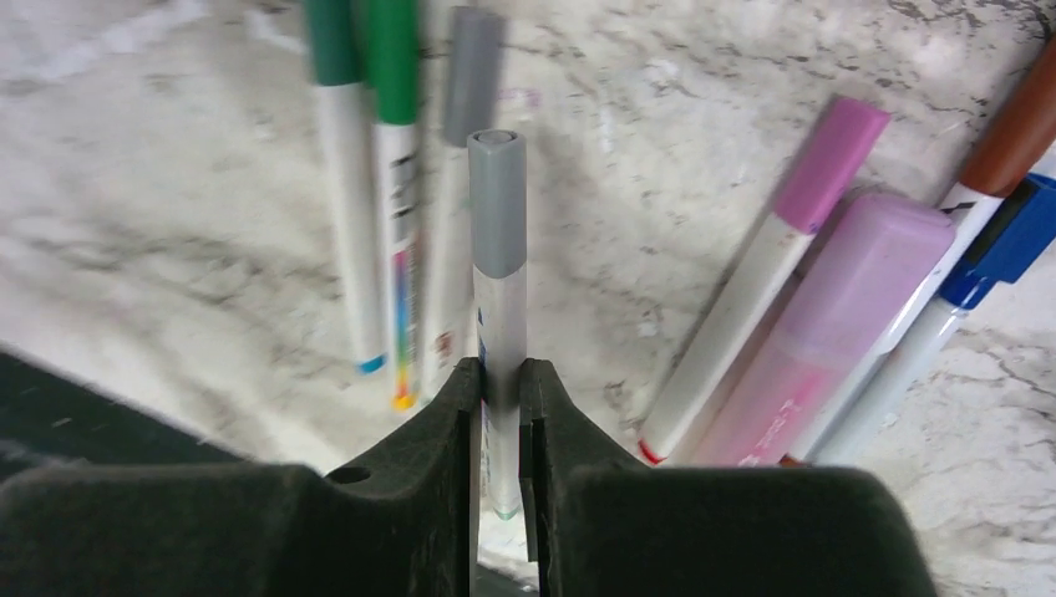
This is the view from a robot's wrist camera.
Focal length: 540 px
**Looking at the picture, would you say the pink cap at x=848, y=131 is left or right of the grey cap at x=496, y=146?**
right

**Which way must the pink cap at x=848, y=131 move to reach the blue cap at x=1014, y=239, left or right?**
right

**Ignoring horizontal offset, is the pink cap at x=848, y=131 down or up from the blue cap at x=1014, y=239 in the frame?**
up

**Toward the blue cap at x=1014, y=239 in the image: is the grey cap at x=496, y=146 moved up or down?**
down

**Is the pink cap at x=848, y=131 more than 3 cm in width? Yes or no?**
no

**Is the 2.3 cm opening of the gripper too small for the grey cap at x=496, y=146? Yes or no?**
no

